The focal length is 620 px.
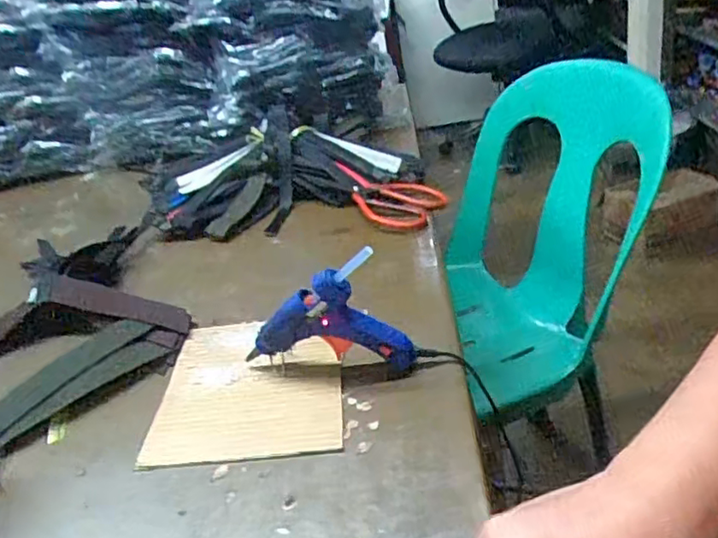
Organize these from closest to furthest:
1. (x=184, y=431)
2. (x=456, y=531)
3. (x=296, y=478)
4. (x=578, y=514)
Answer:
(x=578, y=514), (x=456, y=531), (x=296, y=478), (x=184, y=431)

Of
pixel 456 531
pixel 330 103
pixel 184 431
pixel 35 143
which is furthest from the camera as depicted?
pixel 35 143

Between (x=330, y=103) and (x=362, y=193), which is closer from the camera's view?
(x=362, y=193)

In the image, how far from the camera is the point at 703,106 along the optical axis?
5.699ft

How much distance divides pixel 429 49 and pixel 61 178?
69.50 inches

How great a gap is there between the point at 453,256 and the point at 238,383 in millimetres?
665

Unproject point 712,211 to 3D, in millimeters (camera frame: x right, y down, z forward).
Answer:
(941, -154, 1638)

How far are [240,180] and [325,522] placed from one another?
512 mm

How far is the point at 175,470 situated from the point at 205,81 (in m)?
0.68

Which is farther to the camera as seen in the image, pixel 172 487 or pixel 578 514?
pixel 172 487

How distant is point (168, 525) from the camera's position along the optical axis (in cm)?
41.5

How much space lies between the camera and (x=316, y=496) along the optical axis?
41.9 centimetres

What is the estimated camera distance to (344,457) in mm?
446

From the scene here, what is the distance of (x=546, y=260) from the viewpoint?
106.5cm

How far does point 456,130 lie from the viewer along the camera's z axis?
287.5cm

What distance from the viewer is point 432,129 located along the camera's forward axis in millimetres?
2788

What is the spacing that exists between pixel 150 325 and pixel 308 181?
311mm

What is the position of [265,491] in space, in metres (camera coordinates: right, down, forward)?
(-0.065, 0.156, 0.430)

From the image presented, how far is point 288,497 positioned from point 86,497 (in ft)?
0.50

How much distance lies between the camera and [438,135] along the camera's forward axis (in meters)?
2.86

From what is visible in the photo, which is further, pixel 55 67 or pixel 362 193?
pixel 55 67

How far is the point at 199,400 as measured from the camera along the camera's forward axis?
51.9 centimetres

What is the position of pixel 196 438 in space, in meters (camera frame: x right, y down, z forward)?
(-0.128, 0.133, 0.483)
